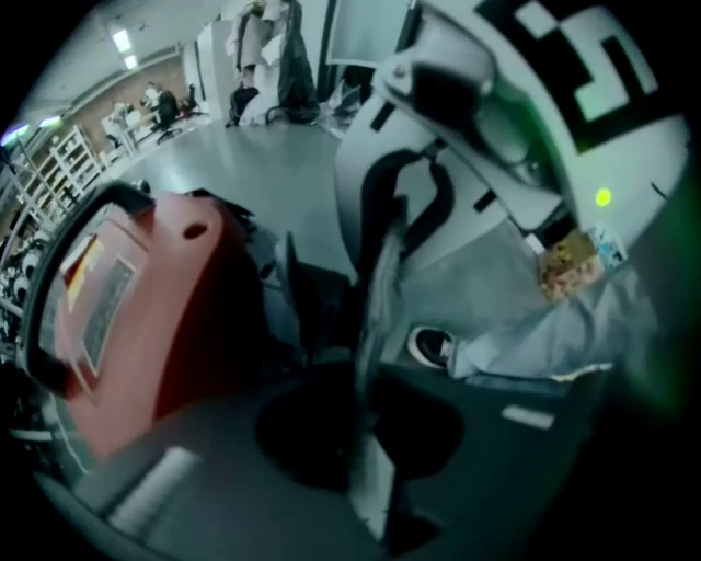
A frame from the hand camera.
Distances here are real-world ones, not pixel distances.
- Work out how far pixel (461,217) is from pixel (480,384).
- Approximately 0.445m
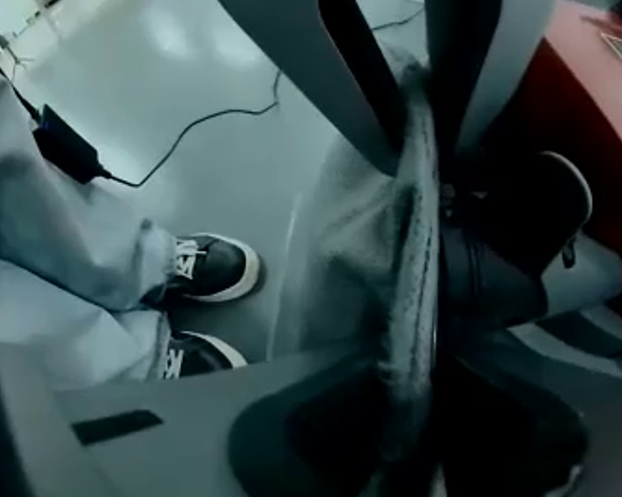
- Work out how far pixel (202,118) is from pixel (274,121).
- Approximately 0.204m
